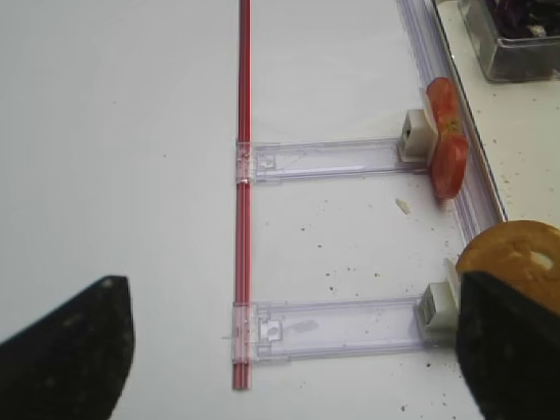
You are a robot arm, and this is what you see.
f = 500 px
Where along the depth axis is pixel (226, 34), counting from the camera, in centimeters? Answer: 49.4 cm
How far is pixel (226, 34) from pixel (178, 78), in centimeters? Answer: 7.2 cm
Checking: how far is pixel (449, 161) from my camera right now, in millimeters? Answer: 347 mm
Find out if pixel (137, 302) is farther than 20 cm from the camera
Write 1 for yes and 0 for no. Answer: 1
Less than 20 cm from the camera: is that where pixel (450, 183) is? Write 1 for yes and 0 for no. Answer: 0
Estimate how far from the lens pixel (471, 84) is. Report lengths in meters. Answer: 0.442 m
